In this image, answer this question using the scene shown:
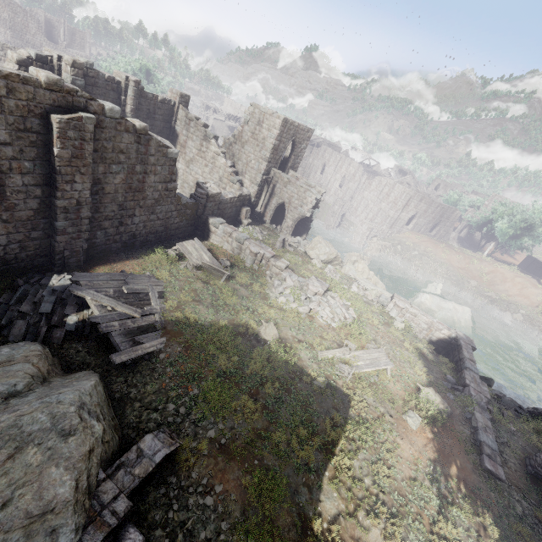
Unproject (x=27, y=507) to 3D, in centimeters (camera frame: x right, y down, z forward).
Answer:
(-440, 428, 489)

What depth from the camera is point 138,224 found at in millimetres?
15250

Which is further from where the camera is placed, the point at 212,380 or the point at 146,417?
the point at 212,380

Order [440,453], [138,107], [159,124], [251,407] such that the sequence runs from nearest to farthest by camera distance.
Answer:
[251,407]
[440,453]
[138,107]
[159,124]

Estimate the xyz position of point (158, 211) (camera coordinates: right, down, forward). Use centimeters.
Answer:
(-662, -352, 1598)

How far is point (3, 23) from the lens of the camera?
55844 millimetres

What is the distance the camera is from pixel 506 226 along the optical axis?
1694 inches

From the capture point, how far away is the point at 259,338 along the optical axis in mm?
12680

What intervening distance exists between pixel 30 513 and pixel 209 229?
16620 mm

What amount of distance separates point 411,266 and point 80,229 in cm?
4102

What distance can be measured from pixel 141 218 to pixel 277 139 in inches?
626

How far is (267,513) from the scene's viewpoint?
275 inches

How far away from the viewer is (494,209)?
156 ft

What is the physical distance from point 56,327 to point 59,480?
584 cm

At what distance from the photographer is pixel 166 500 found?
669 cm

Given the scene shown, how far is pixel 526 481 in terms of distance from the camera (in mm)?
10586

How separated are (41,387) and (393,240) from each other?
162ft

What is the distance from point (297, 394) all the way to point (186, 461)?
15.3 ft

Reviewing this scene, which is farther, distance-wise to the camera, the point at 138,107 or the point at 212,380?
the point at 138,107

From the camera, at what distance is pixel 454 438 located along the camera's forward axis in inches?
445

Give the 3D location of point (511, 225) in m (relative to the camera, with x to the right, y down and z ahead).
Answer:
(38.04, -7.18, 42.94)

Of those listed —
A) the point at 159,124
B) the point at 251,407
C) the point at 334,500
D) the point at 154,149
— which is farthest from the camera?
the point at 159,124

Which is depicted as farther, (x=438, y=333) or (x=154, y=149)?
(x=438, y=333)
